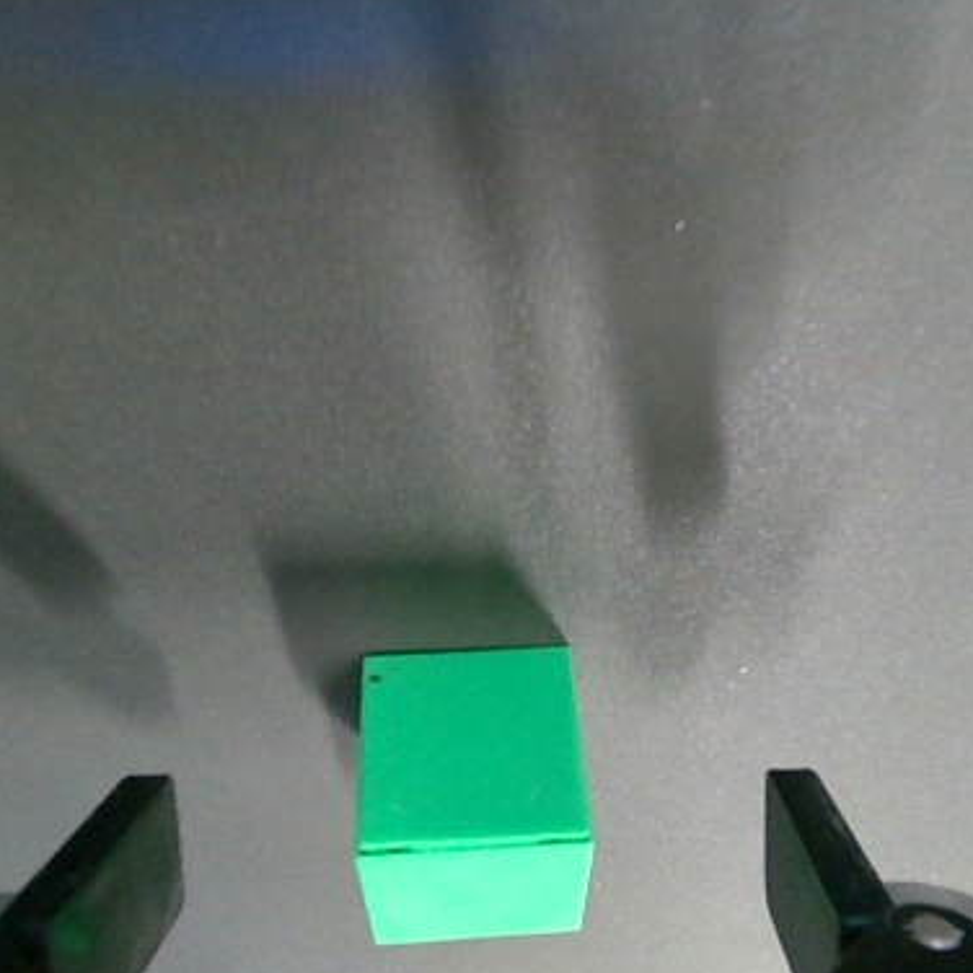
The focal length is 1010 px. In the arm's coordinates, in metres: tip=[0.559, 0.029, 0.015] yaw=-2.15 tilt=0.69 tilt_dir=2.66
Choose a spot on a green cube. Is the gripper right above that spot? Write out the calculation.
Green cube: at (474, 821)
Going straight down, the gripper lands at: (475, 838)
Gap right in the image: about 0.002 m
Gap up in the image: about 0.018 m
Image right, in the arm's axes = (cos(yaw), sin(yaw)) = (cos(-2.15), sin(-2.15)) = (-0.547, -0.837)
Image up, in the arm's axes = (-sin(yaw), cos(yaw)) = (0.837, -0.547)
Move = gap right * image right + gap up * image up = 0.002 * (-0.547, -0.837) + 0.018 * (0.837, -0.547) = (0.014, -0.012) m
Target = tip + move = (0.559, 0.029) + (0.014, -0.012) = (0.573, 0.017) m
Distance to move = sqrt(0.014^2 + (-0.012)^2) = 0.018 m
Lined up (within 0.02 m)? 0.018 < 0.02, so yes
